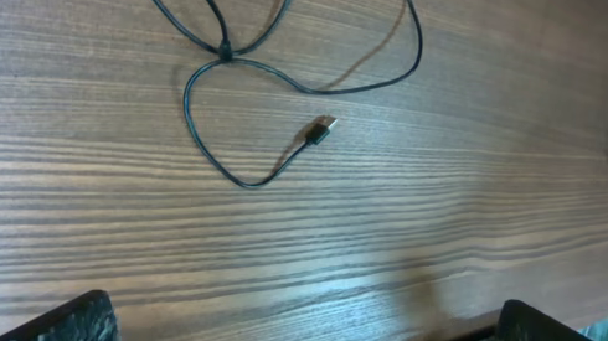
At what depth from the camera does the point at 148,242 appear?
28.9cm

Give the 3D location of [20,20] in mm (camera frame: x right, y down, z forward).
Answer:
(-165, -87, 235)

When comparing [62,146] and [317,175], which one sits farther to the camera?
[317,175]

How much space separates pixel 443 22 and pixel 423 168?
0.145 meters

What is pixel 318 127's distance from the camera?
1.114ft

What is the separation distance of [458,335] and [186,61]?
438mm

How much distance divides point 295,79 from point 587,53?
0.444 metres

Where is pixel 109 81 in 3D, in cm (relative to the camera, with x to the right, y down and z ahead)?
(-12.6, -5.8, 26.2)

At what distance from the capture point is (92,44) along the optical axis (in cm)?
25.4

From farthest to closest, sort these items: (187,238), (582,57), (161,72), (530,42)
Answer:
(582,57) → (530,42) → (187,238) → (161,72)

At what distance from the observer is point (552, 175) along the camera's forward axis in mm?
531

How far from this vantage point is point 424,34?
385mm

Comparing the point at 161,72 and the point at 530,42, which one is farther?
the point at 530,42

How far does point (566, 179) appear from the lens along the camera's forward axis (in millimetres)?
550

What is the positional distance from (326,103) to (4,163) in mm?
230

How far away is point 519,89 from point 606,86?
0.671 feet

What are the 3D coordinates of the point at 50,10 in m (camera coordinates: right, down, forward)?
(-0.151, -0.096, 0.241)

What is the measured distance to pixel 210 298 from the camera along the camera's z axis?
319 millimetres

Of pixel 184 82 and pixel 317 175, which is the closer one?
pixel 184 82

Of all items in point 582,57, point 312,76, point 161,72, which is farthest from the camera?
point 582,57

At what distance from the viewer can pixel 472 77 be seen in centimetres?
42.6

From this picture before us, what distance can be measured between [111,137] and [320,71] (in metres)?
0.168

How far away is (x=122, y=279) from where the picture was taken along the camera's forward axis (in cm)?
28.4
